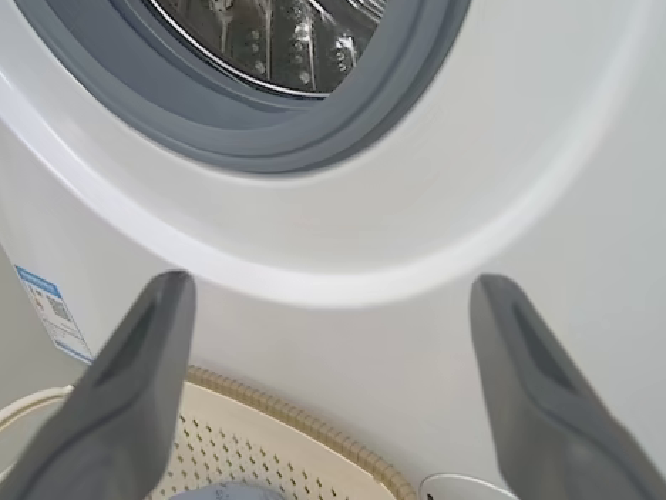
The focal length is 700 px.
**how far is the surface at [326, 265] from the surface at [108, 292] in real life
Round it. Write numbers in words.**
Twenty-four centimetres.

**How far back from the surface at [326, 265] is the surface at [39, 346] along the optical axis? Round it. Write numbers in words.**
Thirty-five centimetres.

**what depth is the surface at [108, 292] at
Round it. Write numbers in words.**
Fifty-seven centimetres.

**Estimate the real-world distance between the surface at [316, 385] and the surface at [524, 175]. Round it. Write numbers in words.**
Twenty-three centimetres.

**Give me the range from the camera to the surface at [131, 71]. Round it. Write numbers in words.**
Forty-four centimetres.

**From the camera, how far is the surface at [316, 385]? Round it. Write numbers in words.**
Forty-seven centimetres.

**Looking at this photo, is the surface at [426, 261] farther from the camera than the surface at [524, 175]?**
Yes.

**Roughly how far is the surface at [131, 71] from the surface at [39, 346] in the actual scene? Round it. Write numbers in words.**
Forty-four centimetres.

